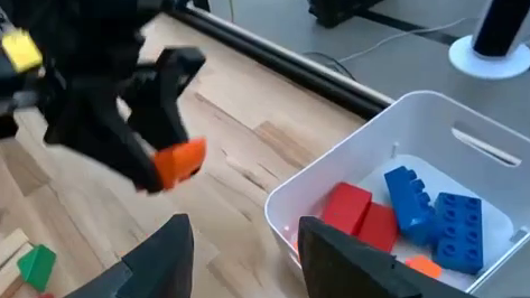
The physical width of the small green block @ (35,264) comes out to 32 mm.
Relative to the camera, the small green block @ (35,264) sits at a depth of 365 mm.
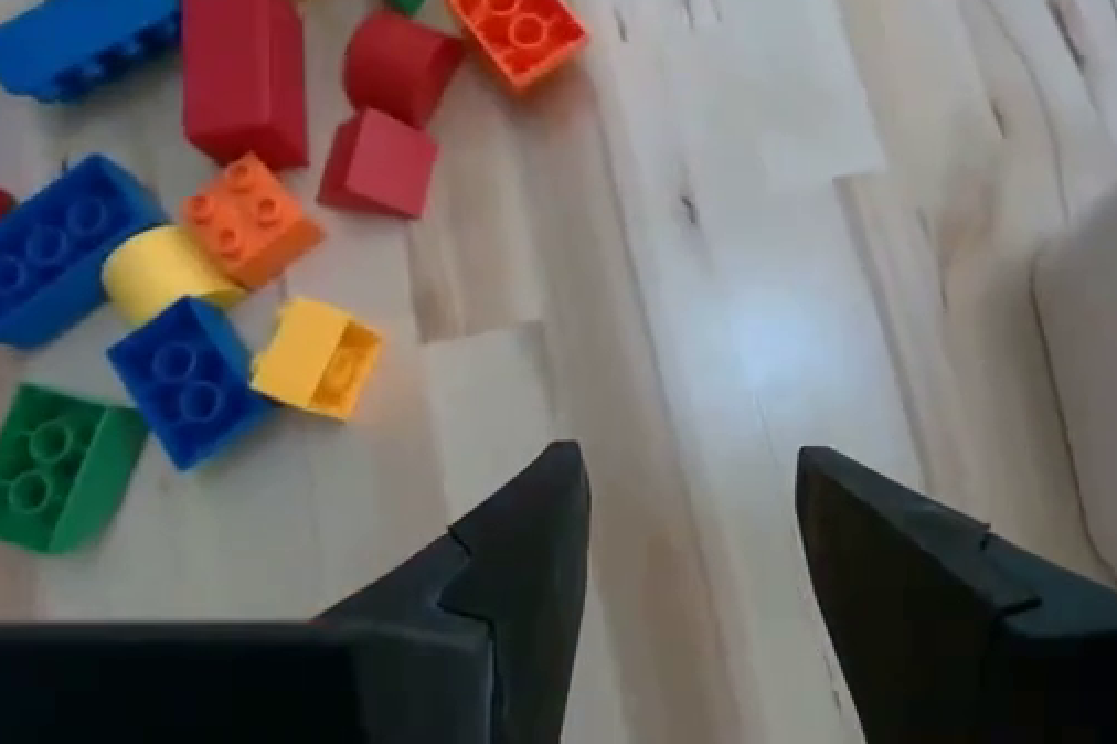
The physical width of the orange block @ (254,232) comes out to 31 mm.
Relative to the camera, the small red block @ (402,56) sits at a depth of 249 mm.
